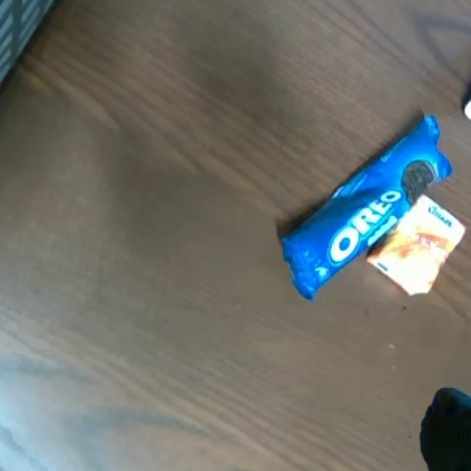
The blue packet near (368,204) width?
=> 5.5 cm
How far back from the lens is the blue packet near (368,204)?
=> 41.1 cm
